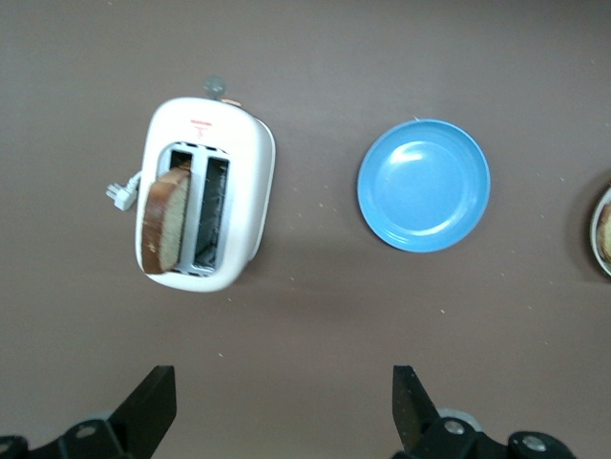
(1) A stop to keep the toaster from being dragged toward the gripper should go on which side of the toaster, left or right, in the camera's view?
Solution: right
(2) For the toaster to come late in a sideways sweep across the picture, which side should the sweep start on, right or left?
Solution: right
